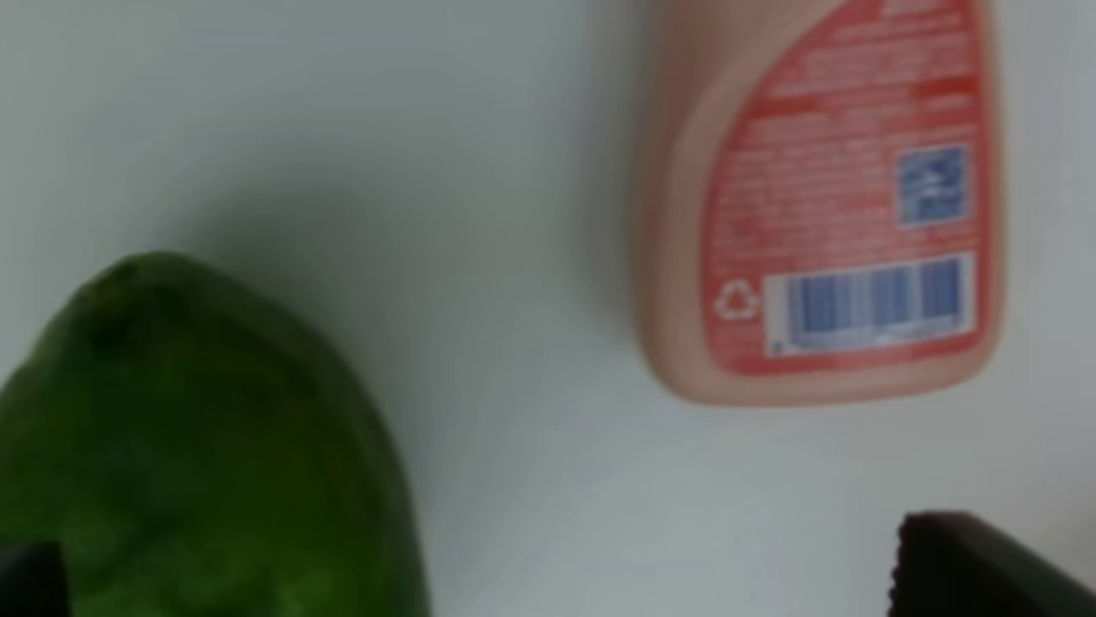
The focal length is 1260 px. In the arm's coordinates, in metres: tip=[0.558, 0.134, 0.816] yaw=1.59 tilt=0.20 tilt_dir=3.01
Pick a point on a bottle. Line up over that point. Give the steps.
Bottle: pixel (824, 247)
Going straight down, the gripper lands at: (458, 322)
Error right in the image ≈ 0.049 m
Error up in the image ≈ 0.018 m
Image right, in the arm's axes = (cos(yaw), sin(yaw)) = (cos(1.59), sin(1.59)) = (-0.019, 1.000)
Image up, in the arm's axes = (-sin(yaw), cos(yaw)) = (-1.000, -0.019)
Move = error right · image right + error up · image up = 0.049 · (-0.019, 1.000) + 0.018 · (-1.000, -0.019) = (-0.019, 0.049) m
Goal = tip + move = (0.558, 0.134) + (-0.019, 0.049) = (0.539, 0.183) m
Length of the move = √((-0.019)² + 0.049²) = 0.053 m
Lined up already (within 0.02 m)? 0.053 ≥ 0.02, so no
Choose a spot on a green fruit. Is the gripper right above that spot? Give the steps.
Green fruit: pixel (184, 438)
Going straight down, the gripper lands at: (458, 322)
Error right in the image ≈ -0.036 m
Error up in the image ≈ 0.000 m
Image right, in the arm's axes = (cos(yaw), sin(yaw)) = (cos(1.59), sin(1.59)) = (-0.019, 1.000)
Image up, in the arm's axes = (-sin(yaw), cos(yaw)) = (-1.000, -0.019)
Move = error right · image right + error up · image up = -0.036 · (-0.019, 1.000) + 0.000 · (-1.000, -0.019) = (0.001, -0.036) m
Goal = tip + move = (0.558, 0.134) + (0.001, -0.036) = (0.559, 0.098) m
Length of the move = √(0.001² + (-0.036)²) = 0.036 m
Lined up (within 0.02 m)? 0.036 ≥ 0.02, so no
